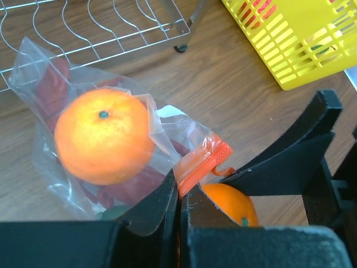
<question>Would the gripper still be short of the basket at x=298, y=49 after advancing 20 centimetres in the direction it points? Format: JSON</question>
<answer>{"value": true}</answer>
<question>Check: the basket at x=298, y=49 lies to the left of the end effector? Format: JSON</question>
<answer>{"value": false}</answer>
